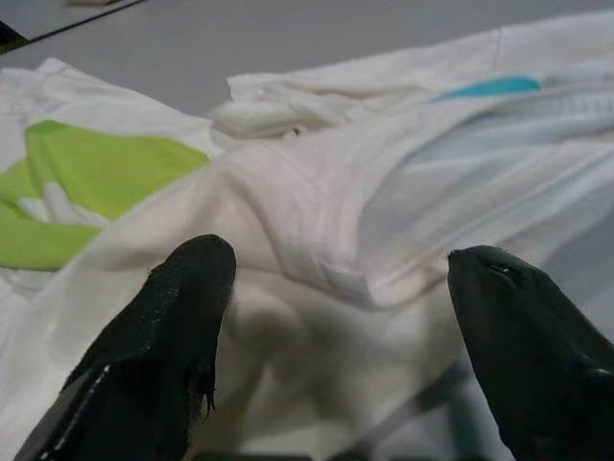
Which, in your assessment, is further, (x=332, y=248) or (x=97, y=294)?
(x=97, y=294)

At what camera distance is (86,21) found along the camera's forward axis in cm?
53.5

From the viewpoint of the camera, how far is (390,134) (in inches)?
5.20

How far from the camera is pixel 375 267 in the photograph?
11.5 centimetres

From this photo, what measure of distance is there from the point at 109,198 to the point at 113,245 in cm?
8.0

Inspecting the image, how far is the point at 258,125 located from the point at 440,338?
16.2cm

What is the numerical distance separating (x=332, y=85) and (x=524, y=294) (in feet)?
0.682

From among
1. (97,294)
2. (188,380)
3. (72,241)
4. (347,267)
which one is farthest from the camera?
(72,241)

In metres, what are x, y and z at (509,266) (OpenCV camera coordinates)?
(0.041, 0.007, 0.080)

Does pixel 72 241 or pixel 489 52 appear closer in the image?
pixel 72 241

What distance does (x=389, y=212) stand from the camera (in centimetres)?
11.8

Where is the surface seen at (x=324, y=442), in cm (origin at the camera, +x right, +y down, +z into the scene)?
(0.4, 5.9, 11.0)

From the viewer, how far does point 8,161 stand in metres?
0.266

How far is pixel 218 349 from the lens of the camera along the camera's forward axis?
0.373 ft

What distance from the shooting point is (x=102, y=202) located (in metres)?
0.197

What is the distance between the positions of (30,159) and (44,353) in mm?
167

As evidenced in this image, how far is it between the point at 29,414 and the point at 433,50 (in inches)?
11.19

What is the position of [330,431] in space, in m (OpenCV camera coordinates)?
(0.006, 0.057, 0.112)

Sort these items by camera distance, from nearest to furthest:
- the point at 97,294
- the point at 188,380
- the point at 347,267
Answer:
the point at 188,380 → the point at 347,267 → the point at 97,294

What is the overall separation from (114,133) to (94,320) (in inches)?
6.44

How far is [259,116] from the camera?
22.7 cm

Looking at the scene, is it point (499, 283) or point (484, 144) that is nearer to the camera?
point (499, 283)

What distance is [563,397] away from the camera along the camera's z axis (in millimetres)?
61
